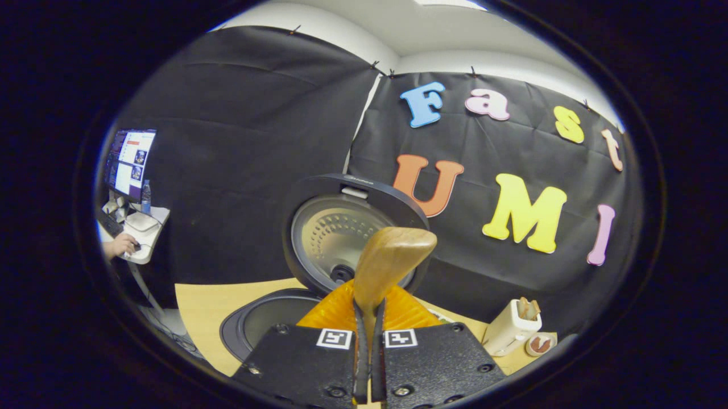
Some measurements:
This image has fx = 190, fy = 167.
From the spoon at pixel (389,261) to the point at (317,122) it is 934 mm.
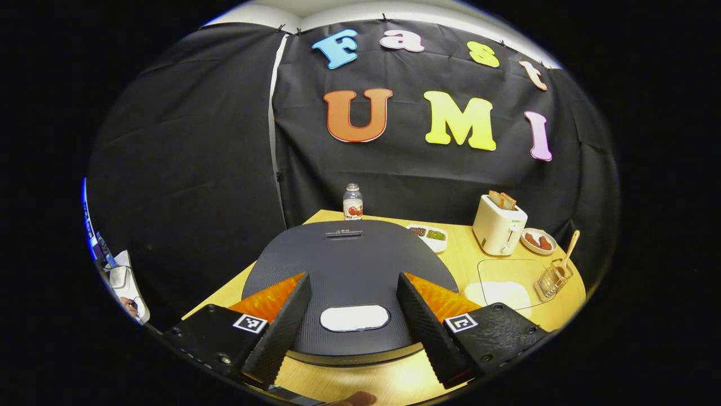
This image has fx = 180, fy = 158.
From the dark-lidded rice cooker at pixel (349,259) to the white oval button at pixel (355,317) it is 79 mm.
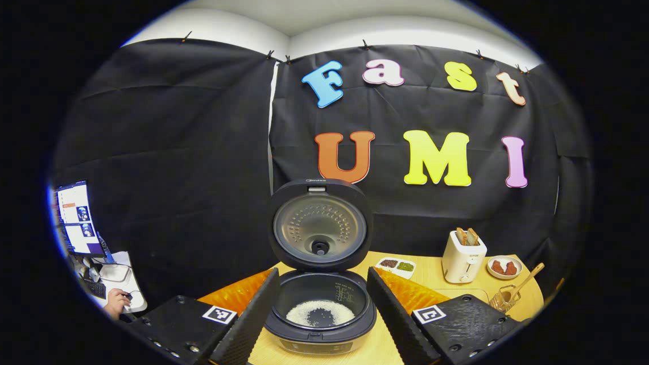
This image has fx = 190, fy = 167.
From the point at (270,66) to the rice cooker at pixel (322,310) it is 1396 mm.
